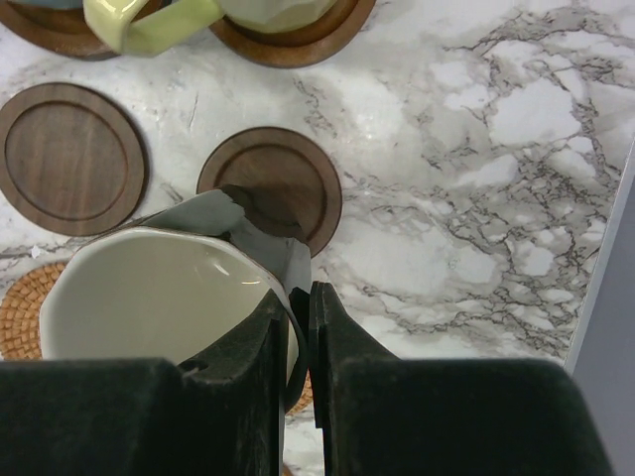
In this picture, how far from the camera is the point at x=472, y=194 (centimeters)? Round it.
25cm
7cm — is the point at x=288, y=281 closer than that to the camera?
no
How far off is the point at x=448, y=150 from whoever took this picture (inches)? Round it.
10in
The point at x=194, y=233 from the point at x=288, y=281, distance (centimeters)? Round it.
3cm
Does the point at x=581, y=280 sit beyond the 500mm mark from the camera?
no
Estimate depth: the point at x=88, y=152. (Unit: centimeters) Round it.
23cm
